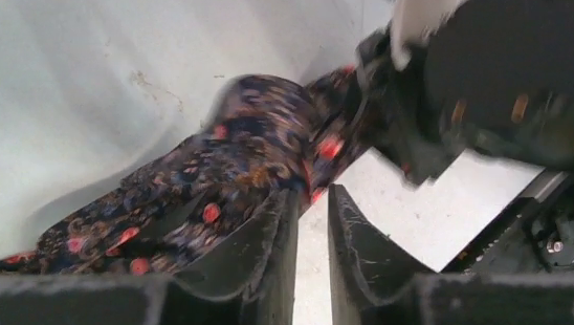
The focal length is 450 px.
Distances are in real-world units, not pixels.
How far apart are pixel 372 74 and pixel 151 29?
161 mm

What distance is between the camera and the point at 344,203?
118 millimetres

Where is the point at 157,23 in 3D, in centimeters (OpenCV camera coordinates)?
(-9.0, -9.7, 31.5)

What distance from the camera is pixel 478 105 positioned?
0.478 ft

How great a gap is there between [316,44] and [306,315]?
0.213 metres

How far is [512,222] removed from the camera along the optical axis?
430mm

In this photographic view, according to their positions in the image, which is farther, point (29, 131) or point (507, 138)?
point (29, 131)

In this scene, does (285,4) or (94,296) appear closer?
(94,296)

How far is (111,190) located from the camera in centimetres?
30.1

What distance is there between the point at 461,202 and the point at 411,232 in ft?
0.211

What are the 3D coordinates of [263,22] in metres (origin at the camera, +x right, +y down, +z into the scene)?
(-0.018, -0.108, 0.344)

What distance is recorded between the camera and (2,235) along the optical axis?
0.913ft

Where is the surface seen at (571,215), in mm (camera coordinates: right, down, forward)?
(300, 56, 456)

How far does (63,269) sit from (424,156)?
0.219m

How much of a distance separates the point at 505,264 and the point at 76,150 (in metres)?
0.383

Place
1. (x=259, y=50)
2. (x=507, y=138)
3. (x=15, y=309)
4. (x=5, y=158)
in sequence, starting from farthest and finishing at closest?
(x=259, y=50), (x=5, y=158), (x=507, y=138), (x=15, y=309)

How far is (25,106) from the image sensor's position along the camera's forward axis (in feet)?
0.931

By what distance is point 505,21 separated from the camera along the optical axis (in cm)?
14.3

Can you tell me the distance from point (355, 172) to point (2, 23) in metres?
0.264

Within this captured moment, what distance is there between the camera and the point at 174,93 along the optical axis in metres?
0.318

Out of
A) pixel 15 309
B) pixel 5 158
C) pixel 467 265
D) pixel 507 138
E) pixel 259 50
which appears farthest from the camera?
pixel 467 265

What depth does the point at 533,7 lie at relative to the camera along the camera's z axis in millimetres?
137

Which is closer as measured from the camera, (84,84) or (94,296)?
(94,296)
